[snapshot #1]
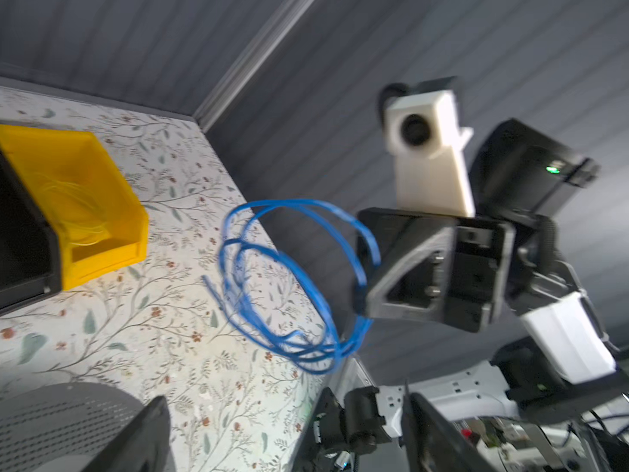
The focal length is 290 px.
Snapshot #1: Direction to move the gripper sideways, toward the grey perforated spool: left.
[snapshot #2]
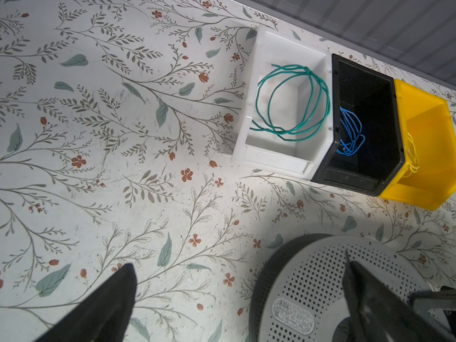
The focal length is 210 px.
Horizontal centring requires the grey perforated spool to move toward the left.
